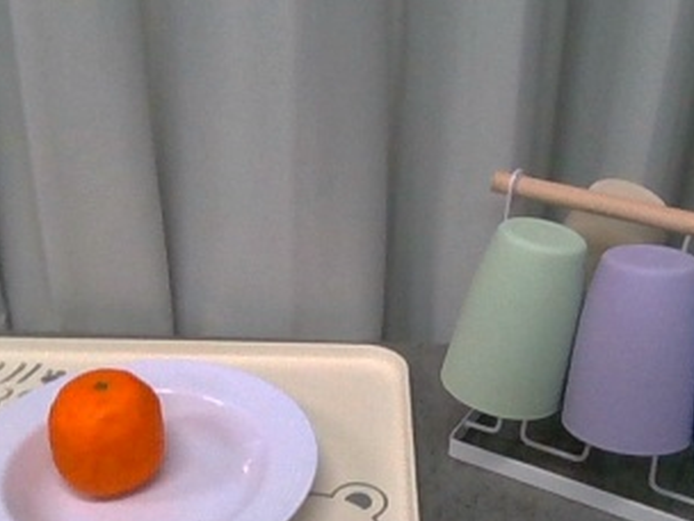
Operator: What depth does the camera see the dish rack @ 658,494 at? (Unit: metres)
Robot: Approx. 0.571 m
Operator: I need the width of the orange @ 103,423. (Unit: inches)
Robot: Approx. 2.7 in
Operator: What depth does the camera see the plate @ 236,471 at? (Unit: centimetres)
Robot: Approx. 59.2 cm
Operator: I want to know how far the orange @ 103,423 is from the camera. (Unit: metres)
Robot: Approx. 0.542 m
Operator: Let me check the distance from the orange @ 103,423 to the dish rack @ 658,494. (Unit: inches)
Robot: Approx. 13.6 in
